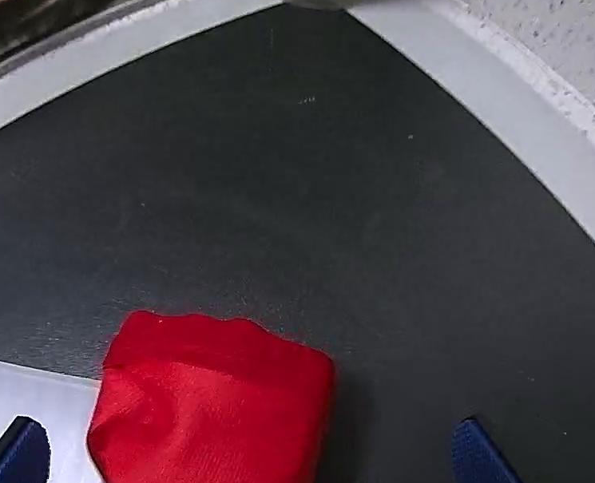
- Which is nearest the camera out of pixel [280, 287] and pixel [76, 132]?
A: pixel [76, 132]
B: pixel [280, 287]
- B
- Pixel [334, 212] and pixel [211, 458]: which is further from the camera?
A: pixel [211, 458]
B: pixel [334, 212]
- B
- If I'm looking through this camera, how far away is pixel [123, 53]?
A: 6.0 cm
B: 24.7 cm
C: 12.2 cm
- B
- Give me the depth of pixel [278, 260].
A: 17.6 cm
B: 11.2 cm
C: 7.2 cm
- A
